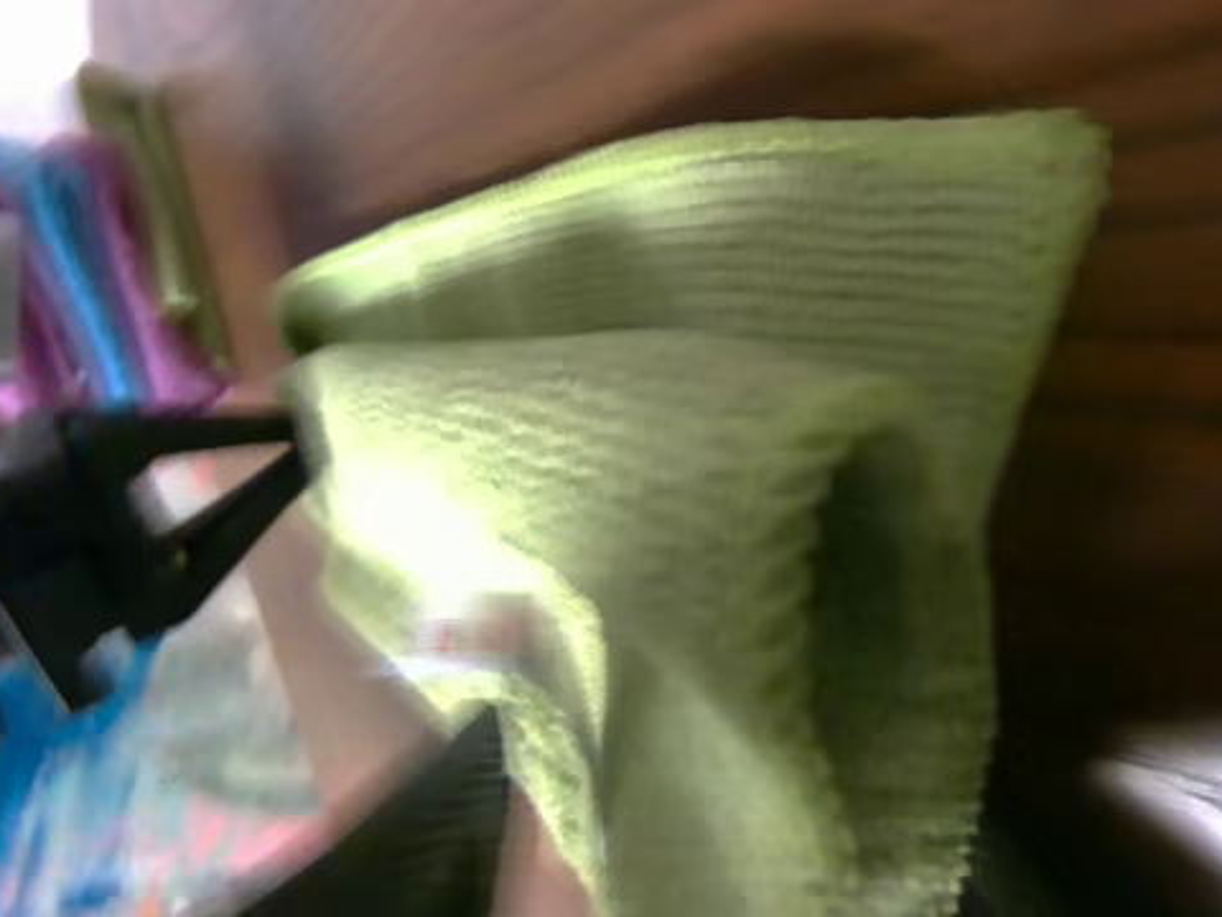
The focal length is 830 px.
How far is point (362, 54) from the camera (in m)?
0.167
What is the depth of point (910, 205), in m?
0.072
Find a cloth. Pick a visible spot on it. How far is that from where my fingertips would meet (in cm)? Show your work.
Where the fingertips would meet: at (695, 758), depth ≈ 9.5 cm
Cloth: at (126, 110), depth ≈ 43.8 cm
Forward = object depth − fingertip depth = 43.8 − 9.5 = 34.3 cm
Right of the fingertips ≈ -30.6 cm
Down from the fingertips ≈ -21.9 cm
Distance = √(forward² + right² + down²) = √(34.3² + (-30.6)² + (-21.9)²) = 50.9 cm
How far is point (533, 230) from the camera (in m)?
0.125
